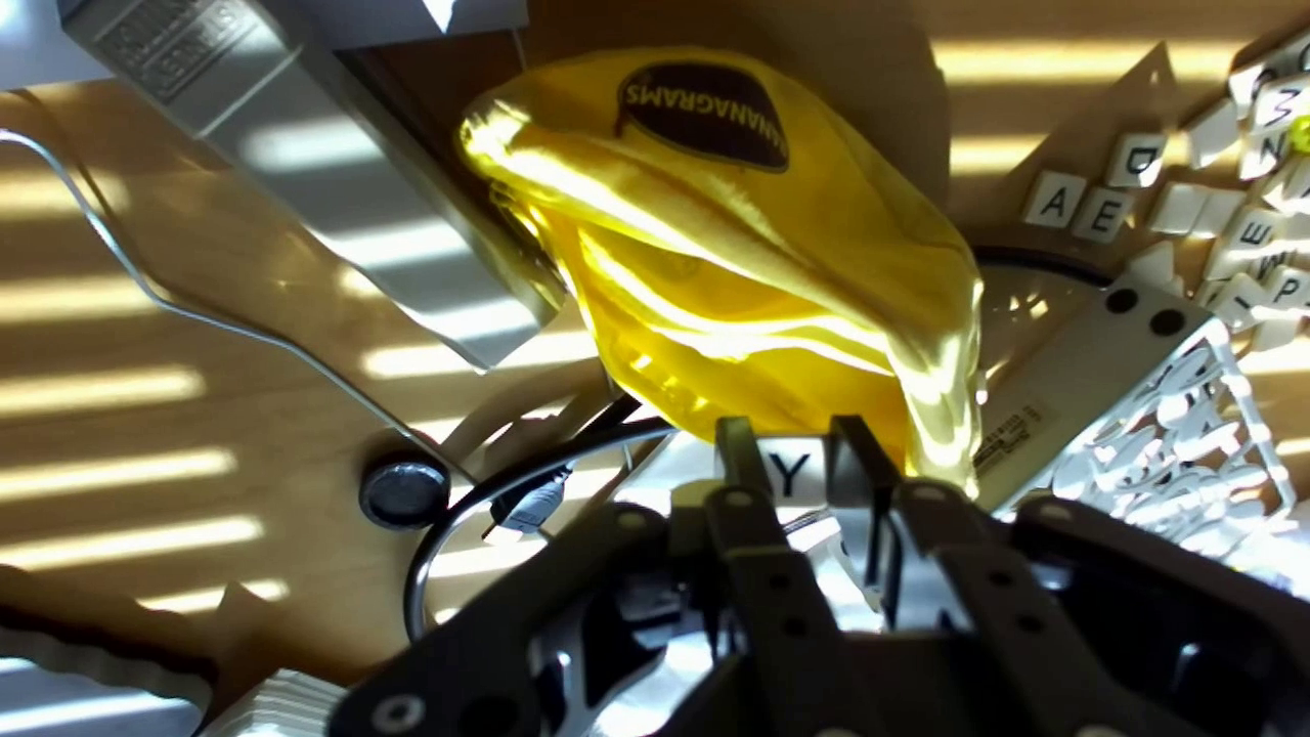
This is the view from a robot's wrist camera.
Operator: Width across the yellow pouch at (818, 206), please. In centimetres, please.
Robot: roughly 10.7 centimetres
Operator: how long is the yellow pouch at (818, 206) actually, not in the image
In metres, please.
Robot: close to 0.185 metres
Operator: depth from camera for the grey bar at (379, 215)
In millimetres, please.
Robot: Approximately 180 millimetres.
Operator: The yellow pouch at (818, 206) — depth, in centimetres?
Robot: Roughly 20.7 centimetres.
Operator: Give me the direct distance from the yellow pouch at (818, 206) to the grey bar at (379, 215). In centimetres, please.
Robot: ~11.5 centimetres
